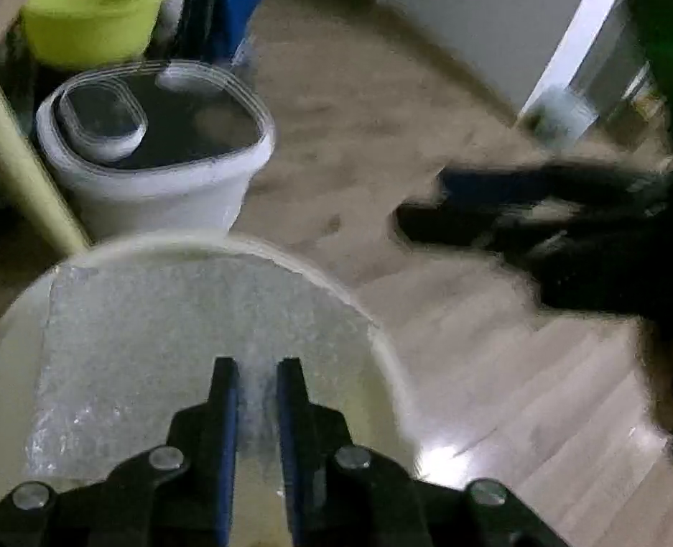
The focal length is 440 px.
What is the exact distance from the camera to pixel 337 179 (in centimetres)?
122.2

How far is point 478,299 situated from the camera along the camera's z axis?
1.129m

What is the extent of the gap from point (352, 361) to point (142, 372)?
0.218ft

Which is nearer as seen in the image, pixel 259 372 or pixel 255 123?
pixel 259 372

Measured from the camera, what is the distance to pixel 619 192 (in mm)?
172

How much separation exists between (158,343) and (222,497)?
6.3cm

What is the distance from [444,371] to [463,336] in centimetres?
11.8

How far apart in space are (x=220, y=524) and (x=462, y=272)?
1.157 meters

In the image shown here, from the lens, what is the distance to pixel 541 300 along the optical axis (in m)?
0.122

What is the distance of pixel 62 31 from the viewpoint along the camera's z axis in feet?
2.138

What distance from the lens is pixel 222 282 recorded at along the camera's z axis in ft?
0.461

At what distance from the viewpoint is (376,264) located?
108.1 centimetres

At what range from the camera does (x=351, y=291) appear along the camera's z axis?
39.82 inches

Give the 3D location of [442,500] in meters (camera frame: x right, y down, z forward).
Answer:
(0.022, 0.044, 0.077)

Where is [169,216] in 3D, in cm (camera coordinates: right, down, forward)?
(-28.0, -9.6, 70.4)

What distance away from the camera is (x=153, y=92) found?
0.691 meters

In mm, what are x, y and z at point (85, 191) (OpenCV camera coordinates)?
(-367, -122, 568)

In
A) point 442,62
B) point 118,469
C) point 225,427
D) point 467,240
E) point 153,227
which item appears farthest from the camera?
point 442,62

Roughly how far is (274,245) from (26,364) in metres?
0.828

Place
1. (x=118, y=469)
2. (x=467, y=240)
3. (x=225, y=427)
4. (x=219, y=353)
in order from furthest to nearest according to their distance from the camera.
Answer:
(x=467, y=240)
(x=219, y=353)
(x=225, y=427)
(x=118, y=469)

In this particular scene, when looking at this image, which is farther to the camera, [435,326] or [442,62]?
[442,62]

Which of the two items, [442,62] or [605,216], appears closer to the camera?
[605,216]

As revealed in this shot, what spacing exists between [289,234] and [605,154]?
2060mm
